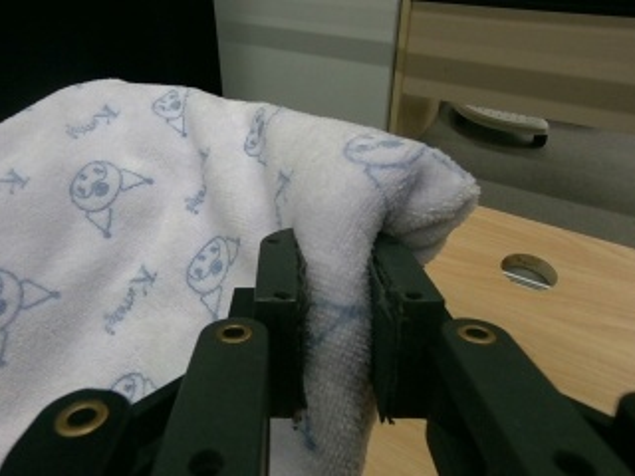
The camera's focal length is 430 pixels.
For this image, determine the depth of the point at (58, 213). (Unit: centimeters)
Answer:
14.5
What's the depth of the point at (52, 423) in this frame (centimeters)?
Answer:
5.4
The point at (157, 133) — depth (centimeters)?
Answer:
16.7
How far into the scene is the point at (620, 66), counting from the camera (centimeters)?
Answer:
115.5
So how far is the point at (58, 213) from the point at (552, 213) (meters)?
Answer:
1.550
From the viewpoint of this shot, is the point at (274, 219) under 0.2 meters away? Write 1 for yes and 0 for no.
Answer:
1
